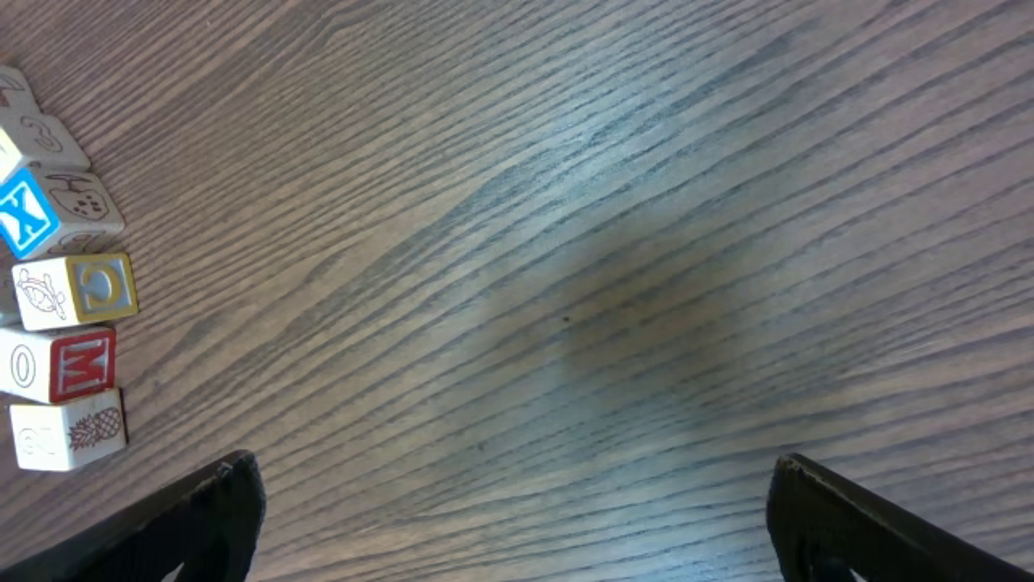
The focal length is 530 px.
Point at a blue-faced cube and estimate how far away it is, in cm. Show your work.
Location: (58, 212)
Edge pixels: (55, 170), (65, 253)
Size in pixels = sqrt((65 - 55)^2 + (253 - 170)^2) = 84 px
Actual size ≈ 3.7 cm
Depth = focal length * actual size / size in pixels = 530 * 3.7 / 84 = 23.3 cm
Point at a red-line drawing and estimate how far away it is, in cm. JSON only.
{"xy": [99, 427], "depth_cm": 24.7}
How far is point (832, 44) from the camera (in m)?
0.18
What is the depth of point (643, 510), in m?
0.21
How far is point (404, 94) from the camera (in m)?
0.21
